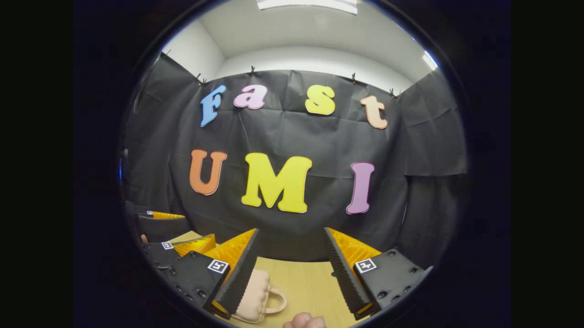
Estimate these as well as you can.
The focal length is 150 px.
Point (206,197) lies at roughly 82 centimeters from the camera.
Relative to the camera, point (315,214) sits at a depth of 70 centimeters.
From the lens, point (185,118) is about 101 centimeters away.
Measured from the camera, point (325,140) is 81 centimeters away.
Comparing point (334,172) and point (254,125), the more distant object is point (254,125).
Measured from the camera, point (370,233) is 68 centimeters away.
